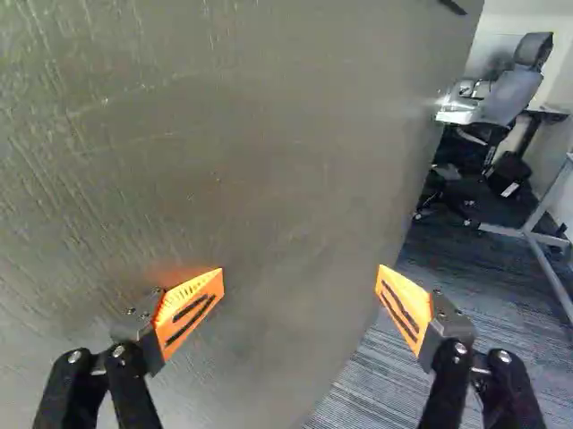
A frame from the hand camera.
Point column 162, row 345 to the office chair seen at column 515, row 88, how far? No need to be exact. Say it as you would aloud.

two hundred eleven centimetres

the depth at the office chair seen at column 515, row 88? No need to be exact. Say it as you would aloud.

one hundred thirty centimetres

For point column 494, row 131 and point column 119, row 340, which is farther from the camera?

point column 494, row 131

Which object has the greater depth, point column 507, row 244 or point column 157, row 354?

point column 507, row 244

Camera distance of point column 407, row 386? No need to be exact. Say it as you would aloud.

eighty-five centimetres

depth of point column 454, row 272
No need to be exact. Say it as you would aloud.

one hundred twenty-nine centimetres

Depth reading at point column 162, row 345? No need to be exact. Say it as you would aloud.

twelve centimetres

